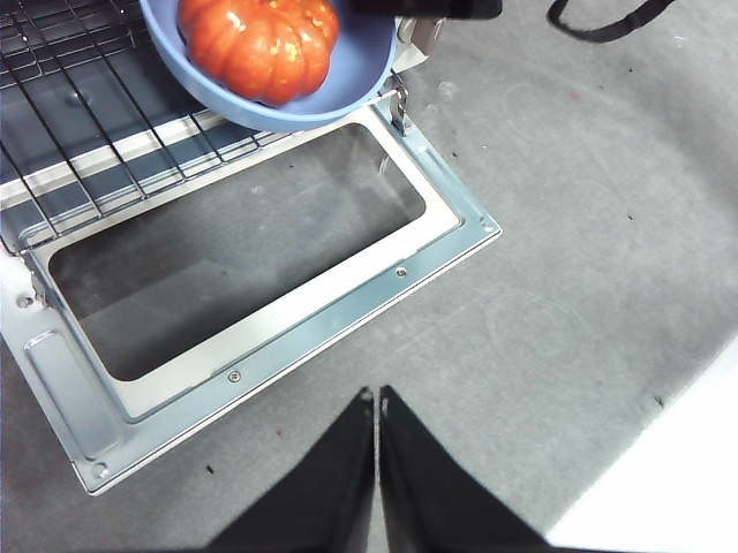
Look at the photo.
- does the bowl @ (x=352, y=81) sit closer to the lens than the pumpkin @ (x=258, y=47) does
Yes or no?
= No.
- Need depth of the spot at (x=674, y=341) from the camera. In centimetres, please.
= 42.1
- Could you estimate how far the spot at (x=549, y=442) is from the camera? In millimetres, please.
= 361
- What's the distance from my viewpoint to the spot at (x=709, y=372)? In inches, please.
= 16.5
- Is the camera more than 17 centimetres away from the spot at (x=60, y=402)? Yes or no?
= Yes.
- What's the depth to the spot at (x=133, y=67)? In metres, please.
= 0.372
